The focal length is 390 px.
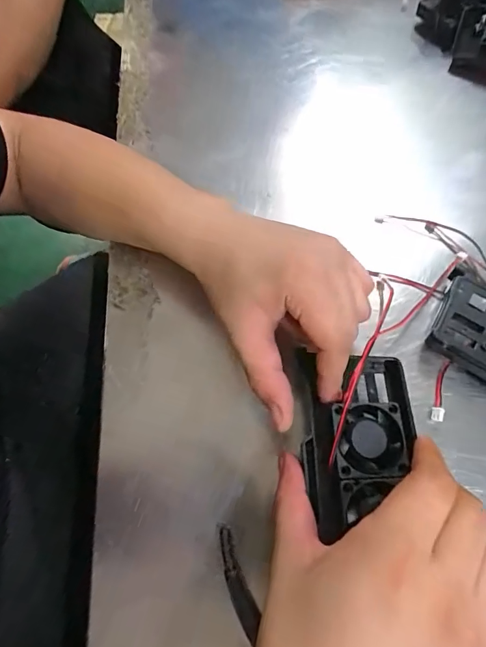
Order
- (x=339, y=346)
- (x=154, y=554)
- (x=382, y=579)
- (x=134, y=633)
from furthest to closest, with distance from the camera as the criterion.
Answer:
(x=154, y=554), (x=134, y=633), (x=339, y=346), (x=382, y=579)

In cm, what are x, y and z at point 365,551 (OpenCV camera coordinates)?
(5.3, 9.5, 17.2)

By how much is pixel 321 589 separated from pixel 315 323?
0.119 m

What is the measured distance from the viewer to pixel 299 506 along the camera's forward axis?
21.5 cm

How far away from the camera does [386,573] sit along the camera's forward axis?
0.161 metres

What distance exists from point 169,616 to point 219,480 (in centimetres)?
12.7

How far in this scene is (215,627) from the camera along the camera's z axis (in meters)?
0.406

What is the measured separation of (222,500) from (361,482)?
28.1 centimetres

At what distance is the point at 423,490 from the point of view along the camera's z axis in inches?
7.28

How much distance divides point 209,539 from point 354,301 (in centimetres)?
34.2

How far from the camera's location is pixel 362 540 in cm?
17.7

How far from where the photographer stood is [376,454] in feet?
0.745

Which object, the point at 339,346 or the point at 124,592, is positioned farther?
the point at 124,592

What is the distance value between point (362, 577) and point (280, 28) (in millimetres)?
561

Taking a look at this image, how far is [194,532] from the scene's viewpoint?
0.453 metres

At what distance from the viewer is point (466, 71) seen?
1.334ft

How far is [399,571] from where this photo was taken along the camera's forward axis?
0.159 metres

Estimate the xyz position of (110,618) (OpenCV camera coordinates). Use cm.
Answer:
(-12.3, 27.8, 40.9)

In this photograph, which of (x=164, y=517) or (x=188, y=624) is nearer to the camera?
(x=188, y=624)

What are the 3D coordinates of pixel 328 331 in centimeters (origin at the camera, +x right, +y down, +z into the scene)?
(4.8, 0.3, 21.4)

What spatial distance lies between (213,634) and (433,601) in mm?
321

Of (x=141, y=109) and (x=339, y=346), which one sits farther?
(x=141, y=109)

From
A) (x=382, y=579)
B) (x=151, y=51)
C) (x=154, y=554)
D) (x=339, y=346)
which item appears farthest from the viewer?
(x=151, y=51)
